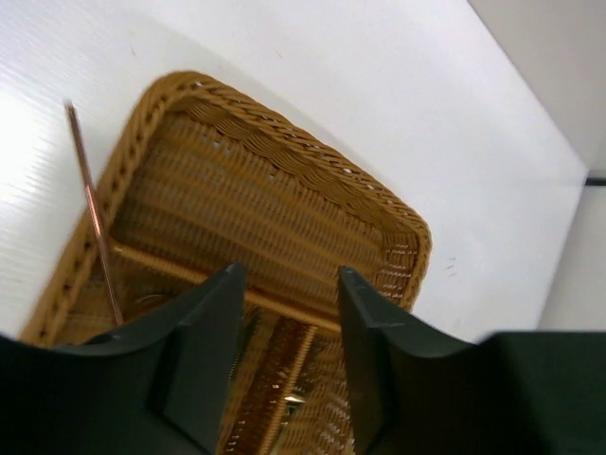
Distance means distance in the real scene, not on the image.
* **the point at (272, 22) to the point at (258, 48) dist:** 28 millimetres
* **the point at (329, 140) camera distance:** 363 millimetres
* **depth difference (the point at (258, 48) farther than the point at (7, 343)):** 275 millimetres
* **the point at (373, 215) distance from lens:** 367 millimetres
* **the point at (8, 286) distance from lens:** 242 millimetres
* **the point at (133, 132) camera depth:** 215 millimetres
